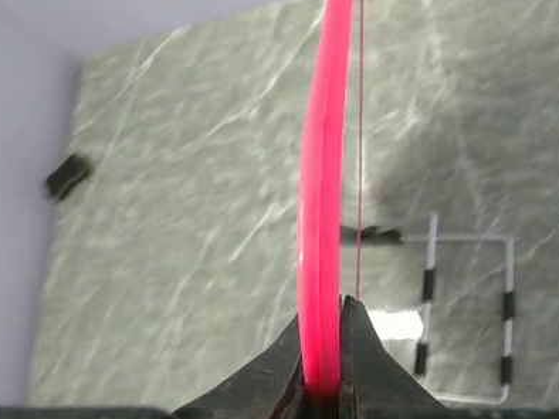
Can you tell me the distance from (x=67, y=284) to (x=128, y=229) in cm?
12.0

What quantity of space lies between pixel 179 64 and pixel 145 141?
114 mm

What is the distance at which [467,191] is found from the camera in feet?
1.741

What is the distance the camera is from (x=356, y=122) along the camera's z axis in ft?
2.033

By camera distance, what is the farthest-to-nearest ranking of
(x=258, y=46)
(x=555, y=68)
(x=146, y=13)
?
1. (x=146, y=13)
2. (x=258, y=46)
3. (x=555, y=68)

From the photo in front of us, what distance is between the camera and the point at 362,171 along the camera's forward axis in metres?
0.599

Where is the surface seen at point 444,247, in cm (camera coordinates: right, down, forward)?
(16.1, 3.7, 52.6)

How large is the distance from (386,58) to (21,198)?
0.537m

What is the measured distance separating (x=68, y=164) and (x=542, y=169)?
628mm

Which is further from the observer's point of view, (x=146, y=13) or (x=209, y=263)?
(x=146, y=13)

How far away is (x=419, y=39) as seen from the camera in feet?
1.999

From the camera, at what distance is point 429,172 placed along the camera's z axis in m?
0.558

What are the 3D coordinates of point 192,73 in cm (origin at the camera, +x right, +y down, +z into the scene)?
(-11.4, -18.1, 77.7)

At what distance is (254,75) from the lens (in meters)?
0.717

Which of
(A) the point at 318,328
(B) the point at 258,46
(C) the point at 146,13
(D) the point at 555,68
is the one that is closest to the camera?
(A) the point at 318,328

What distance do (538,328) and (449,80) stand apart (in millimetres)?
271

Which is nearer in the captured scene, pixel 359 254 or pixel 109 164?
pixel 359 254

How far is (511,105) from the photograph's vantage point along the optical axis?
1.747 ft

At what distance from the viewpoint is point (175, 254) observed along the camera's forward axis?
70.1cm

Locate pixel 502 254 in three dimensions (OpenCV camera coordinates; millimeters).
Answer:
(207, 42, 495)

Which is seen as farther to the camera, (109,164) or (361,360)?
(109,164)

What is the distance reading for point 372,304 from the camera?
54.9 cm

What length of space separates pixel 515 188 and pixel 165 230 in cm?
42.5
